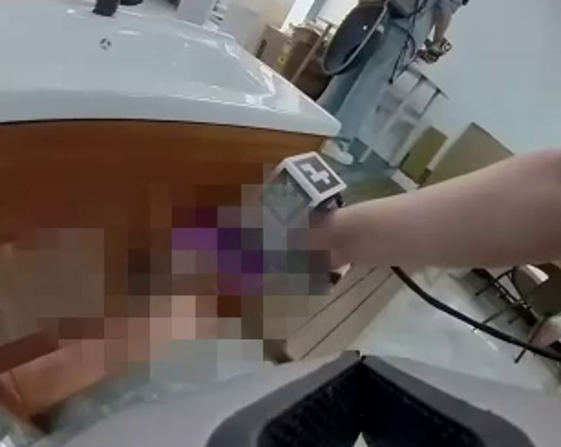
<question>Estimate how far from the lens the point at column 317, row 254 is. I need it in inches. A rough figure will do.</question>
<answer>I'd estimate 13 inches.</answer>
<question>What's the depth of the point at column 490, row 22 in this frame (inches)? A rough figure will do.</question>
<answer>62 inches, roughly.</answer>
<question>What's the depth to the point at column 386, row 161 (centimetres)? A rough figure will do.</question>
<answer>Its depth is about 237 centimetres.</answer>
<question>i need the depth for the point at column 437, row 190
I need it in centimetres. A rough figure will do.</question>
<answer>Roughly 23 centimetres from the viewpoint.</answer>
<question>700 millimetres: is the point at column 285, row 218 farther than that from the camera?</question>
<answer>No</answer>
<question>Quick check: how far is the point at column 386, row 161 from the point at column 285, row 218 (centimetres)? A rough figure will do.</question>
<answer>~234 centimetres</answer>
